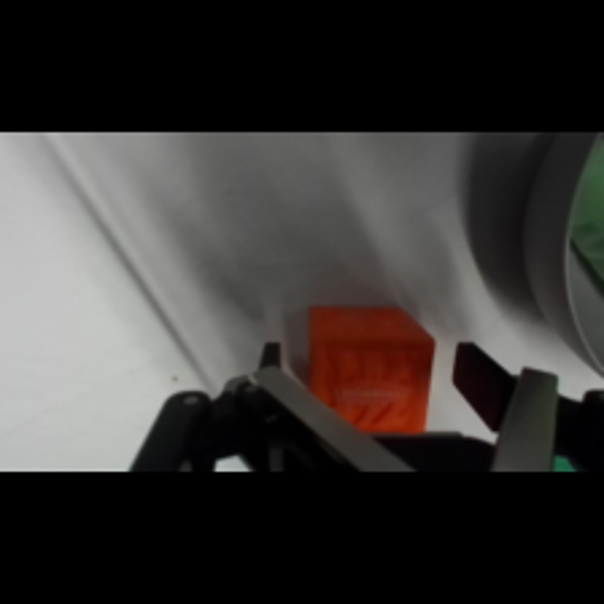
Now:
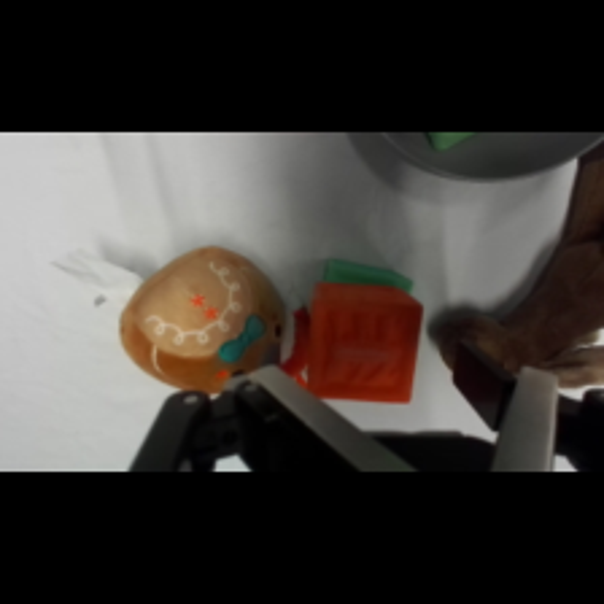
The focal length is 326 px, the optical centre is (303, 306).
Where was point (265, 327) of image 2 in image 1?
out of view
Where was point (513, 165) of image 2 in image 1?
out of view
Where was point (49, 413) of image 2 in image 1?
out of view
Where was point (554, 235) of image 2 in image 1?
out of view
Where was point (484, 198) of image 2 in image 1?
out of view
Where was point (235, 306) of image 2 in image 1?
out of view
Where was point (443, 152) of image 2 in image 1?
out of view
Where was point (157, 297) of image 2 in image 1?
out of view
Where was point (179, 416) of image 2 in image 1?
on the gripper
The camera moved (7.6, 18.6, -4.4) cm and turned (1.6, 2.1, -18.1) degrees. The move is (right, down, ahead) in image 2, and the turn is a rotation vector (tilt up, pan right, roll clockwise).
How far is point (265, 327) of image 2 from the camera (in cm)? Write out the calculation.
Same point in image 1: out of view, so can't triangulate
Depth by eye ≈ 21.1 cm
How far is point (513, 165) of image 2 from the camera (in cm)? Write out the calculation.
Same point in image 1: out of view, so can't triangulate
Depth by eye ≈ 20.4 cm
